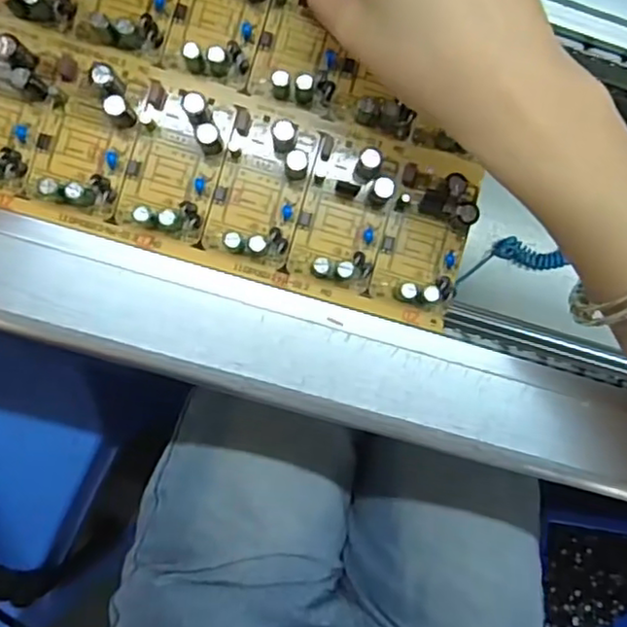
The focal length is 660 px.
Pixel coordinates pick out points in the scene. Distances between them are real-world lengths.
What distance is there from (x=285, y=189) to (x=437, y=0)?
0.110 metres

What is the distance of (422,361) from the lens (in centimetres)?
28.4

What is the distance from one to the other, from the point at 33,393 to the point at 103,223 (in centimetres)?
33.0

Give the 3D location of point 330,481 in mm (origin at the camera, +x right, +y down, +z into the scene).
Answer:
(14, 123, 488)

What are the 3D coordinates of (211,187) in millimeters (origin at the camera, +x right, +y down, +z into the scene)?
(-44, -56, 290)

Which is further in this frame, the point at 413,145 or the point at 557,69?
the point at 413,145

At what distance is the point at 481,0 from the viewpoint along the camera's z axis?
20.3 centimetres

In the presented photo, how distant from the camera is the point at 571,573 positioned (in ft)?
3.393

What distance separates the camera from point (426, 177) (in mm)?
292

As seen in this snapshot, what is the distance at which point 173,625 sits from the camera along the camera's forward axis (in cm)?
44.2

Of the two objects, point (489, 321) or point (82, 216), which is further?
point (489, 321)

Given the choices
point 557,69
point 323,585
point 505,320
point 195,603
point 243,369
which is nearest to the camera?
point 557,69

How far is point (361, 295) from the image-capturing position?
0.294 meters

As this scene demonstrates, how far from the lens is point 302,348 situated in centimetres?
28.2

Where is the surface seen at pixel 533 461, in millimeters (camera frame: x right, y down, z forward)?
(99, 66, 290)

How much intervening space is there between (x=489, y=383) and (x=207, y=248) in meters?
0.137

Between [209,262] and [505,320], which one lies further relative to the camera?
[505,320]

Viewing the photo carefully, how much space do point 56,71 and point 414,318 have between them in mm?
188

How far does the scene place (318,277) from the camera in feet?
0.961

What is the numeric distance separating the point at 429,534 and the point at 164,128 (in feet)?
1.091

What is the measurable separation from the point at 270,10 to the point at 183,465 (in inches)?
12.16

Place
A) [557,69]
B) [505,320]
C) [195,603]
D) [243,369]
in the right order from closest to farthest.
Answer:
[557,69] < [243,369] < [505,320] < [195,603]

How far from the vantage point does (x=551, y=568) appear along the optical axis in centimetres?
100.4
